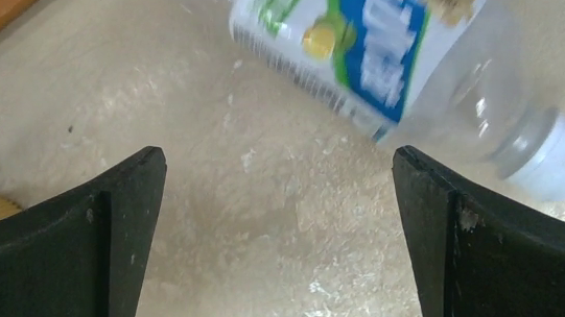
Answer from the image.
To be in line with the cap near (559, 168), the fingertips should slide 4.4 inches to the right.
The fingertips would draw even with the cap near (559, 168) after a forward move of 0.5 inches.
